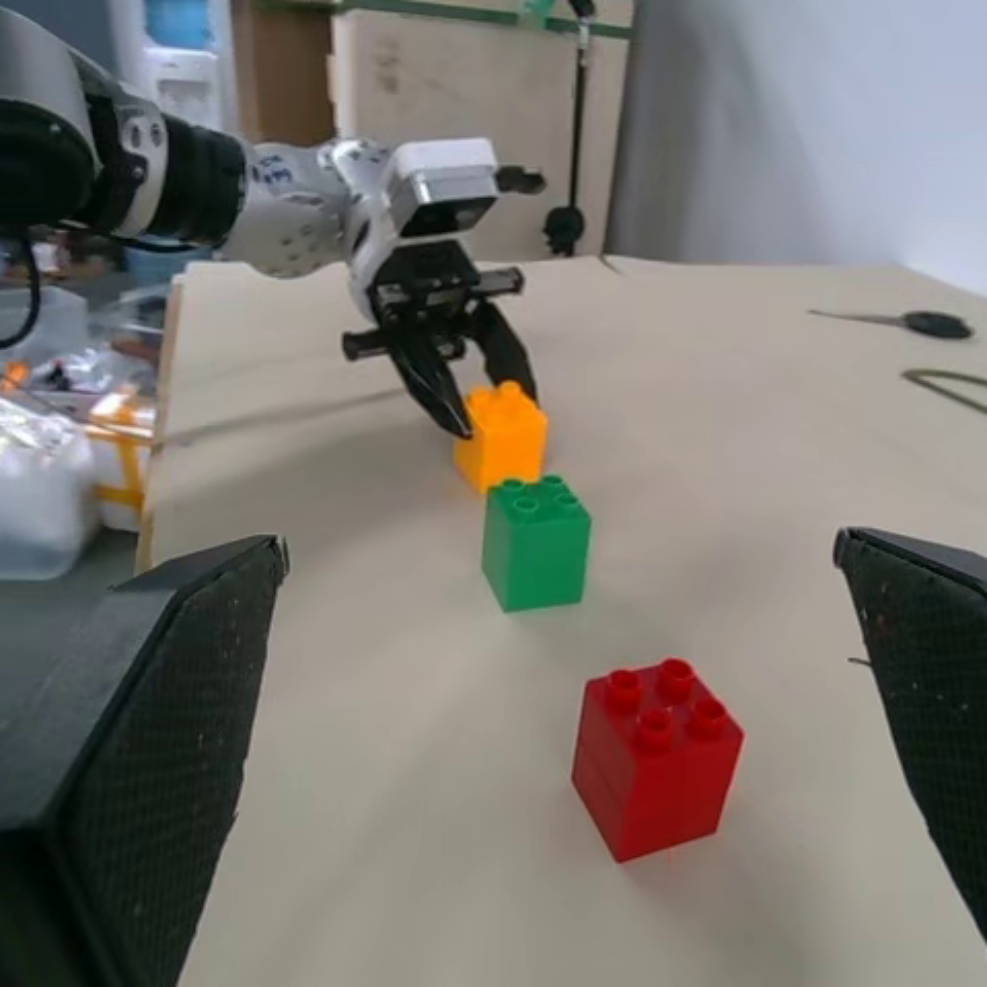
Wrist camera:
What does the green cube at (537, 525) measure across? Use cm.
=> 4
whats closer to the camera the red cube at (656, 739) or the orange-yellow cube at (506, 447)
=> red cube
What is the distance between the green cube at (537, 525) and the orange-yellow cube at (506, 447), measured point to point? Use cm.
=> 9
